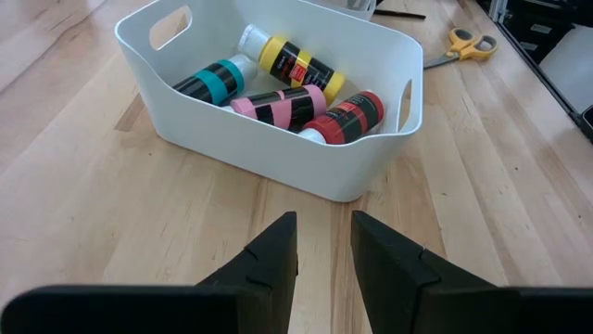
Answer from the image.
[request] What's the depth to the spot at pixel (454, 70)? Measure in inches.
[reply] The depth is 15.6 in.
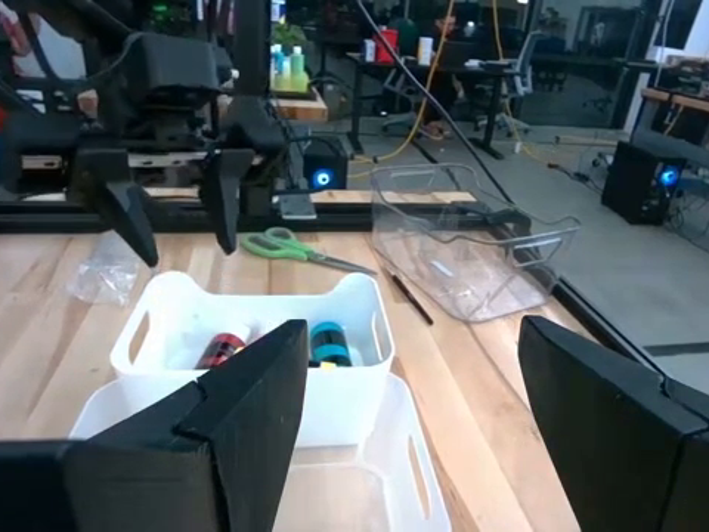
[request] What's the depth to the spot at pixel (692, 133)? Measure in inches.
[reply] The depth is 124.8 in.
